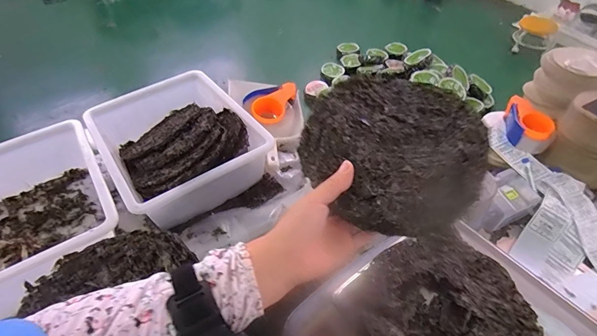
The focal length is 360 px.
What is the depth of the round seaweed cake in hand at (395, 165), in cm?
39.2
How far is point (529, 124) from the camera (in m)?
0.926
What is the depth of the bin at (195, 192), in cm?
77.3
